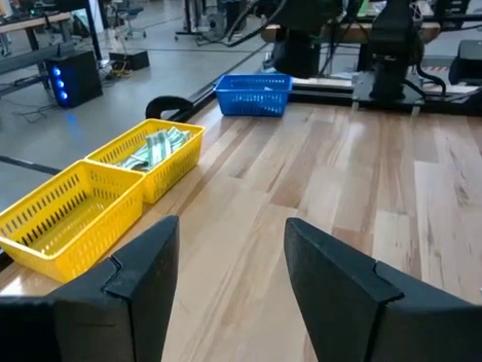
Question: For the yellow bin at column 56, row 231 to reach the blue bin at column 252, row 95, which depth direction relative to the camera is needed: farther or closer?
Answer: farther

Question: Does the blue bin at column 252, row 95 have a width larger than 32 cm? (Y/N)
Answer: N

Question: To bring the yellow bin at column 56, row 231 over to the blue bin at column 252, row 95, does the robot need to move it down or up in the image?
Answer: up

